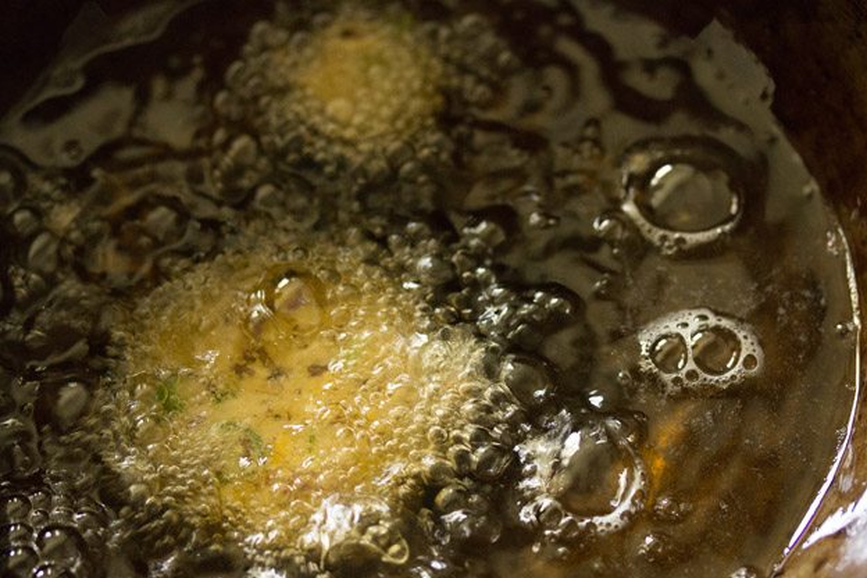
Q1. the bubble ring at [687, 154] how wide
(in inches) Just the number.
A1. 0.8

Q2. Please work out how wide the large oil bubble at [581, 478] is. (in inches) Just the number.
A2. 0.8

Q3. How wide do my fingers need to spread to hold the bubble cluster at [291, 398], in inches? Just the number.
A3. 2.4

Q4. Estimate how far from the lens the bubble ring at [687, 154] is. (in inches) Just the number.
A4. 13.3

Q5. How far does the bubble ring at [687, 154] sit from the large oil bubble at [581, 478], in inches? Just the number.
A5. 2.6

